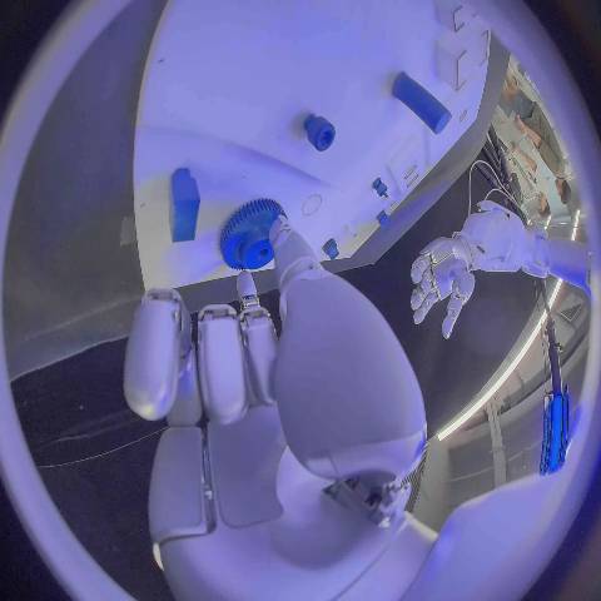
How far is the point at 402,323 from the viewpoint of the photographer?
36.18 inches

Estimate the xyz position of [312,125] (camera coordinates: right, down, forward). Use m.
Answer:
(0.009, -0.072, 0.069)

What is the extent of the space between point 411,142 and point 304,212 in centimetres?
15.0

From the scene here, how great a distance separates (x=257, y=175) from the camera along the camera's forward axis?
0.100 meters

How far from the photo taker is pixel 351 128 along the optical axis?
9.3cm

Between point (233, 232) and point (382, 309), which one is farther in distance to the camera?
point (382, 309)

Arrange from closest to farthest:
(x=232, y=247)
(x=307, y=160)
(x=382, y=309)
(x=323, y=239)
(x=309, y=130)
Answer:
(x=309, y=130) < (x=307, y=160) < (x=232, y=247) < (x=323, y=239) < (x=382, y=309)

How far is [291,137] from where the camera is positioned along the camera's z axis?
8.1 cm

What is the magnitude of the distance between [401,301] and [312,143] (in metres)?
1.058

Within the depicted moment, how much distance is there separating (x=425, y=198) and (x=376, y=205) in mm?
288

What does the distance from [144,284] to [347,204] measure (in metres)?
0.226

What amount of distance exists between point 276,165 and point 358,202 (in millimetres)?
147

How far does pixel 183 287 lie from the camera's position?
0.150 meters

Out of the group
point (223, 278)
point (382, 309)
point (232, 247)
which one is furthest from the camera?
point (382, 309)

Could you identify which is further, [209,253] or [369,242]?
[369,242]

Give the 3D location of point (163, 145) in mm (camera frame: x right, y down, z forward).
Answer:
(-61, -58, 52)

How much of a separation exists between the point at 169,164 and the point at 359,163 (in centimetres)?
15.1

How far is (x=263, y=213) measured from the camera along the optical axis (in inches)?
4.64

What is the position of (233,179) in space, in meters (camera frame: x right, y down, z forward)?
(-0.038, -0.061, 0.092)

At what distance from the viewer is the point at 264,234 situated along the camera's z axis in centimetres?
12.4

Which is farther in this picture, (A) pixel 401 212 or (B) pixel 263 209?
(A) pixel 401 212

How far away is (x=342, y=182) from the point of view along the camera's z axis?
141 millimetres

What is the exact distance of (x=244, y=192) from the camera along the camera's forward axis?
4.13 inches
